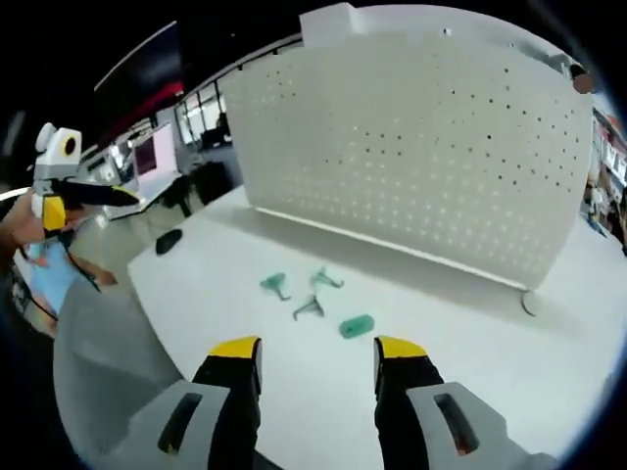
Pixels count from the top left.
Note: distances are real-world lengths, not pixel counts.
Question: For the log: distance between pixel (189, 330) and pixel (157, 322)? Tell me briefly.
Answer: Around 0.088 metres, point to point.

Question: How much extra distance from the camera does pixel (189, 330) have compared with pixel (221, 352)? Answer in a sentence.
Answer: It's 0.186 metres farther away.

Question: Which is closer: pixel (417, 357), pixel (157, 322)? Answer in a sentence.
Answer: It looks like pixel (417, 357) is nearer.

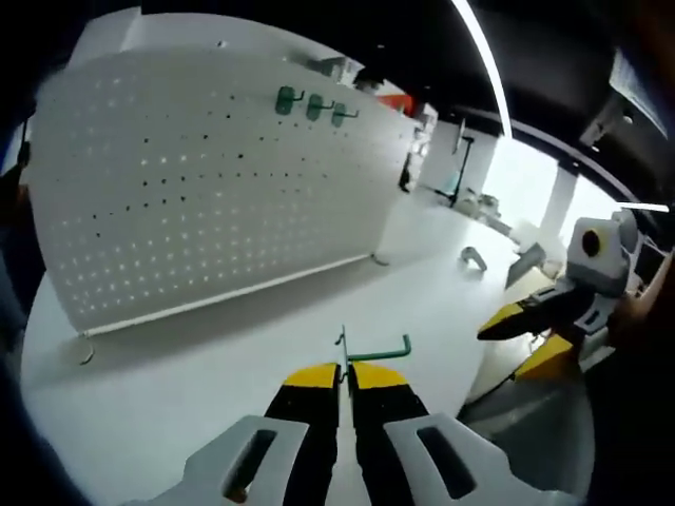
Question: For the log: distance between pixel (505, 157) and pixel (299, 178)? Tell me briefly.
Answer: Around 5.879 metres, point to point.

Question: How much extra distance from the camera does pixel (417, 95) have compared with pixel (197, 370)? Answer in a sentence.
Answer: It's 3.476 metres farther away.

Question: Which is closer: pixel (431, 110), pixel (450, 221)? Answer in a sentence.
Answer: It looks like pixel (450, 221) is nearer.

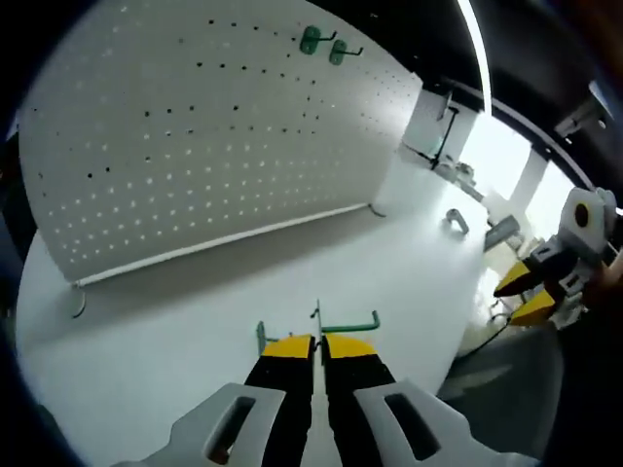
Question: For the log: distance between pixel (164, 131) and pixel (311, 403)? Tell me briefly.
Answer: Around 0.324 metres, point to point.

Question: How much extra distance from the camera does pixel (271, 147) have compared with pixel (164, 131)? Answer in a sentence.
Answer: It's 0.107 metres farther away.

Question: Which is closer: pixel (294, 284), pixel (420, 74)? Answer in a sentence.
Answer: It looks like pixel (294, 284) is nearer.

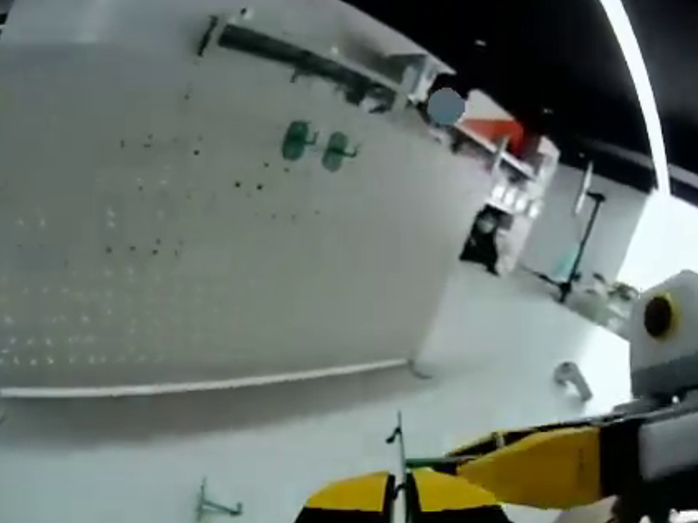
Question: For the log: distance between pixel (315, 67) and pixel (257, 454)? Tell me briefly.
Answer: Around 2.842 metres, point to point.

Question: How much extra distance from the camera does pixel (326, 305) have compared with pixel (257, 454)? Answer in a sentence.
Answer: It's 0.147 metres farther away.

Question: Which is closer: pixel (505, 320), pixel (315, 67)? Answer in a sentence.
Answer: It looks like pixel (505, 320) is nearer.

